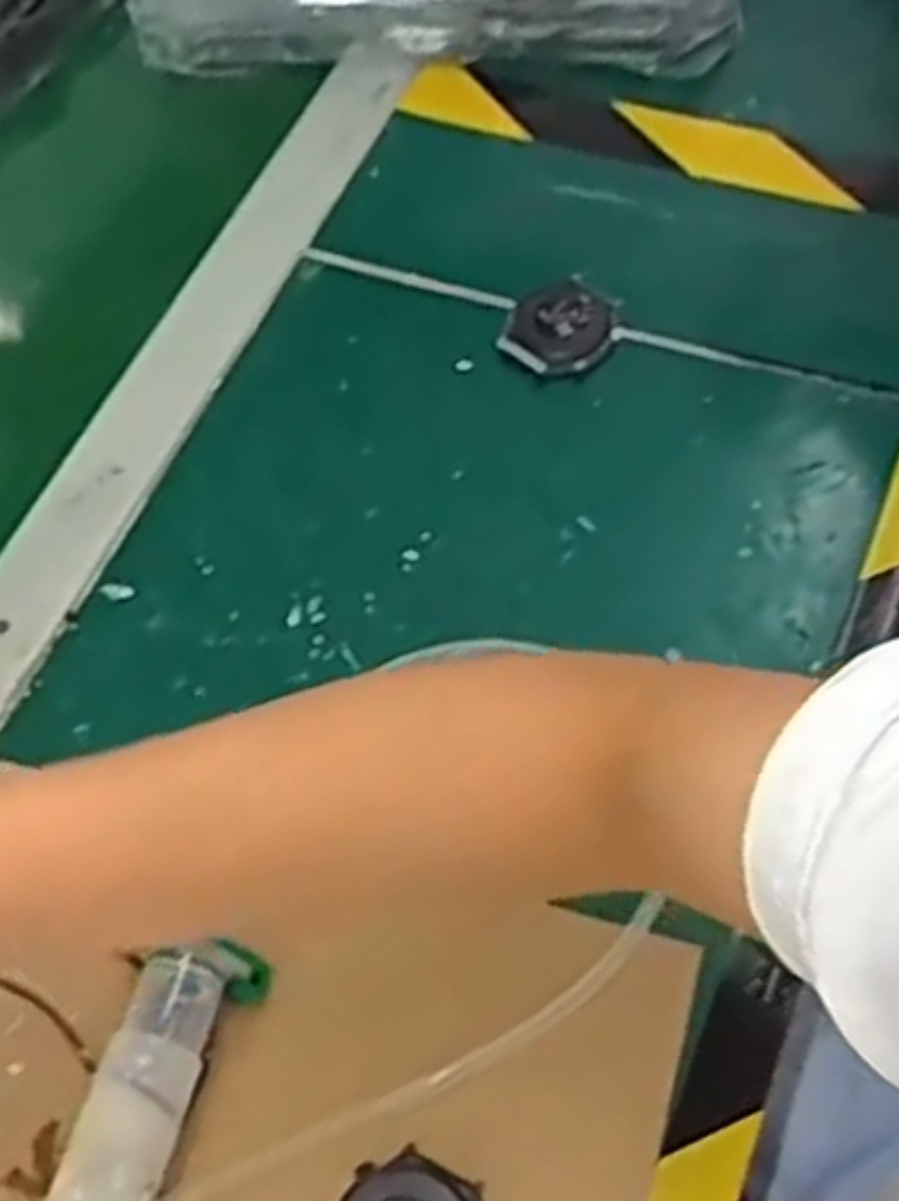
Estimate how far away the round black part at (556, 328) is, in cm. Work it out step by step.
Edges: (517, 302), (605, 358)
Physical span ≈ 4.4 cm
Span in pixels = √((605 - 517)² + (358 - 302)²) = 104 px
Focal length ≈ 1410 px
Depth = focal length × physical span / span in pixels = 1410 × 4.4 / 104 = 59.7 cm
